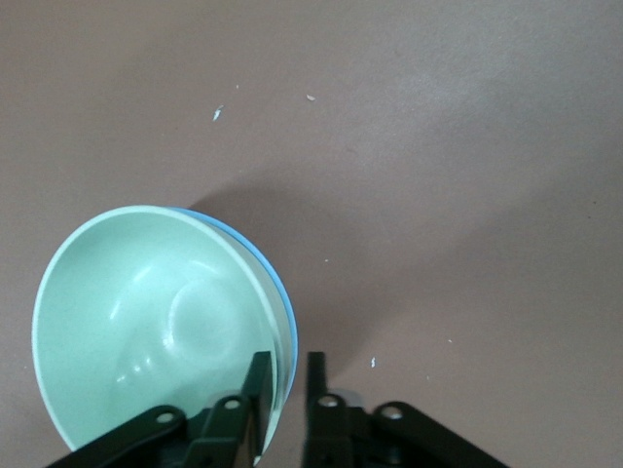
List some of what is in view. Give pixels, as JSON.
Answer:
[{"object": "blue bowl", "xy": [276, 282]}]

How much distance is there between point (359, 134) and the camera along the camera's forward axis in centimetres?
22.6

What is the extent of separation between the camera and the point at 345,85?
225 mm

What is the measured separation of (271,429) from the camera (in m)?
0.15

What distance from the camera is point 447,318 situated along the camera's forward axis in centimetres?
22.8

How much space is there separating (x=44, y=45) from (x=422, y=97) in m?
0.24

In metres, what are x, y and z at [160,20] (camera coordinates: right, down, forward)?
(-0.094, -0.132, 0.229)

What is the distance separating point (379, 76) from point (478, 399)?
8.05 inches

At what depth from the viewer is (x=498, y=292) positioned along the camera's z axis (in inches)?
8.87

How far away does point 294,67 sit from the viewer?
0.23 meters

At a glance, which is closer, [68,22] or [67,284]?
[67,284]

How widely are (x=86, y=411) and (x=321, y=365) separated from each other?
126 millimetres

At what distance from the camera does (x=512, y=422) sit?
0.748 ft

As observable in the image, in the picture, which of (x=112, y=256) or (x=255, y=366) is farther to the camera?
(x=112, y=256)

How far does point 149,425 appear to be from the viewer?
0.345ft

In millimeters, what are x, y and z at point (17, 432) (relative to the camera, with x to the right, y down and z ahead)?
(-194, 128, 244)

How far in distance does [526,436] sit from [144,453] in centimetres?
22.7

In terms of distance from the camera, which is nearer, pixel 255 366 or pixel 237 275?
pixel 255 366
